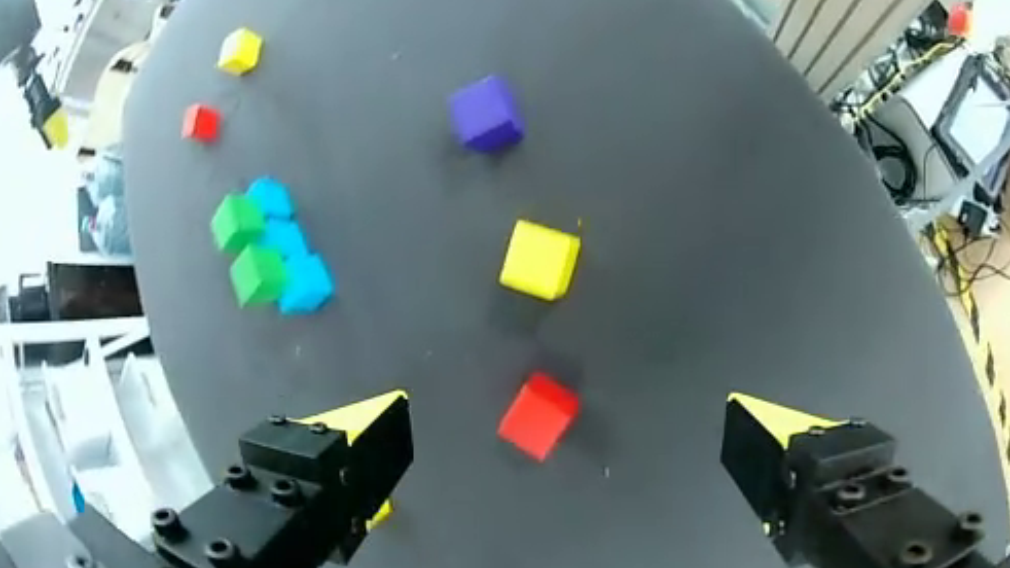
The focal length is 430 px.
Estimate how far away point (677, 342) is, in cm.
23.0
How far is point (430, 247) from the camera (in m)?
0.264
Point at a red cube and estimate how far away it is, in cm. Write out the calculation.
Position in the image: (537, 416)
Edges: (512, 399), (565, 432)
Apparent size = sqrt((565 - 512)^2 + (432 - 399)^2) = 62 px
Actual size ≈ 3.3 cm
Distance = focal length * actual size / apparent size = 430 * 3.3 / 62 = 22.9 cm
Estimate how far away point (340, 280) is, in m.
0.279
